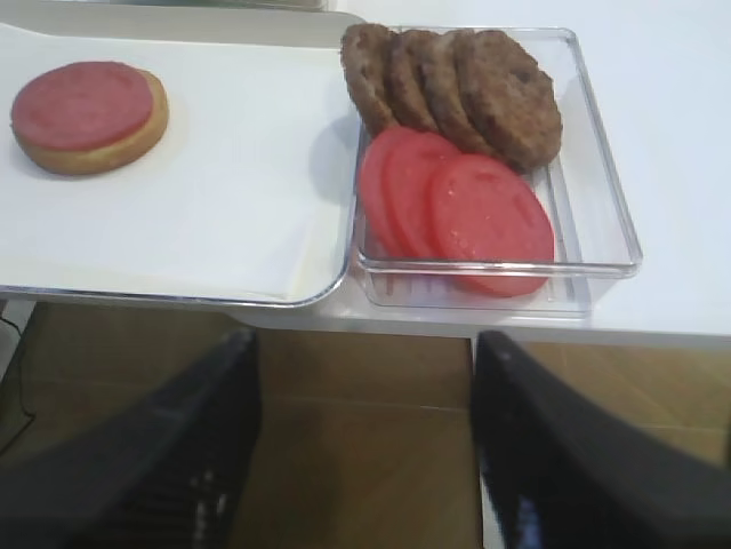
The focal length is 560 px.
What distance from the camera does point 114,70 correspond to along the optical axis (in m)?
0.378

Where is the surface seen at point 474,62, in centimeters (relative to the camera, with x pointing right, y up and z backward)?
(6.0, 11.0, -31.7)

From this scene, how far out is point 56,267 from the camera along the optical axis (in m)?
0.314

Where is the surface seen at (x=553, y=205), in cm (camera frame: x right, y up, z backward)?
(11.4, 3.2, -34.4)

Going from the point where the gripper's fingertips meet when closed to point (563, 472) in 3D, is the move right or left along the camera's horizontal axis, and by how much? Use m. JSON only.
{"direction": "right", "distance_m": 0.025}

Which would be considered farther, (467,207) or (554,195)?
(554,195)

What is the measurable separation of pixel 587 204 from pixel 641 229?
0.111ft

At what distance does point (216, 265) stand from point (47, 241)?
10.0 cm

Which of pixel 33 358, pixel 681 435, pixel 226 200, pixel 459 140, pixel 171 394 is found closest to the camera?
pixel 171 394

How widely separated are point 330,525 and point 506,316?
2.777 ft

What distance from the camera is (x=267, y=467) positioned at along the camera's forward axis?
1.061 m

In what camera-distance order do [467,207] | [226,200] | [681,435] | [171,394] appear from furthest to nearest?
[681,435]
[226,200]
[467,207]
[171,394]

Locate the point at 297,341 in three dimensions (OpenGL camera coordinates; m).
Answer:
(-0.155, -0.183, -1.212)

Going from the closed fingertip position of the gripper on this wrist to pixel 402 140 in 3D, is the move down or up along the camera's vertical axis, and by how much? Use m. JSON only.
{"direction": "up", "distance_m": 0.087}

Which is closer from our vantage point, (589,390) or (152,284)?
(152,284)

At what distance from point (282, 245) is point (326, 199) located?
42mm

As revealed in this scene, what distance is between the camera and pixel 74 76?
373 mm

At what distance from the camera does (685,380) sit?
1.154m

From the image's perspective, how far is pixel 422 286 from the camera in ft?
0.933

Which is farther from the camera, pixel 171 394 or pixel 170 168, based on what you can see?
pixel 170 168

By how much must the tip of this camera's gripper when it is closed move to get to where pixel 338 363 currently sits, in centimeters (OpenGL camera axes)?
(-6.3, -19.9, -105.8)

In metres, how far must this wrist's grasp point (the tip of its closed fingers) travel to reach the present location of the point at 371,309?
0.180

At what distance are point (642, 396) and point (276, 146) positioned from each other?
3.420 ft

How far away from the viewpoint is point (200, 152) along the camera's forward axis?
1.204 feet

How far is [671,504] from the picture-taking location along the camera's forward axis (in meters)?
0.056

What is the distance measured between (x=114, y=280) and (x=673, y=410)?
113.7 centimetres

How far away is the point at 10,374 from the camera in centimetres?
115.1
